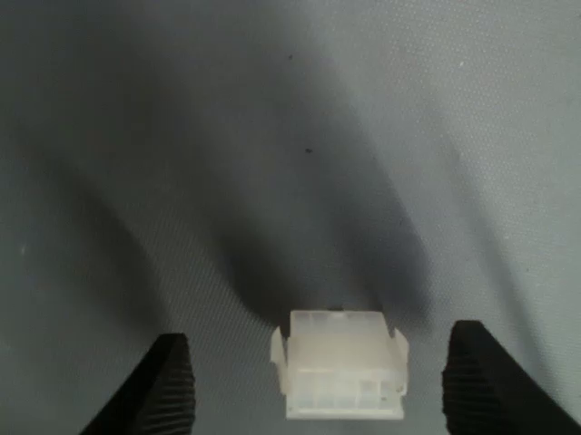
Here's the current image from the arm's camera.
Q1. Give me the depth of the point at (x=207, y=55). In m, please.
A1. 0.113

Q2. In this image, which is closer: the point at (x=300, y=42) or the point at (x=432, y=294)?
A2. point at (x=300, y=42)

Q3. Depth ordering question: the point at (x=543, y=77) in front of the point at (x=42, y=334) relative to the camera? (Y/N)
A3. Y

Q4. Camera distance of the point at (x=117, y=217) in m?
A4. 0.126

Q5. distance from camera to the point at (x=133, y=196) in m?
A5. 0.124

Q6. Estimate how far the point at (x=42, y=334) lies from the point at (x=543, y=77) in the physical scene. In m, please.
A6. 0.129

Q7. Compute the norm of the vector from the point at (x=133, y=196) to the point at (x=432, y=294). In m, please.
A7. 0.074

